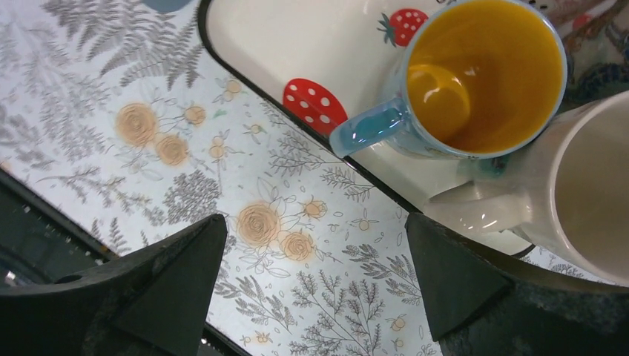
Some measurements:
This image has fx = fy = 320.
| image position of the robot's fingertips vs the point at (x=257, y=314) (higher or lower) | higher |
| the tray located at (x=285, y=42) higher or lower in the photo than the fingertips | higher |
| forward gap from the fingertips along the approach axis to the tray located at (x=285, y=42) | 19.3 centimetres |
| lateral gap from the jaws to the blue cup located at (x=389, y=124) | right: 4.2 centimetres |
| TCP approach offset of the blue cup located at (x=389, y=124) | 6.0 centimetres |
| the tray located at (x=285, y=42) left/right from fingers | left: 2.8 centimetres |
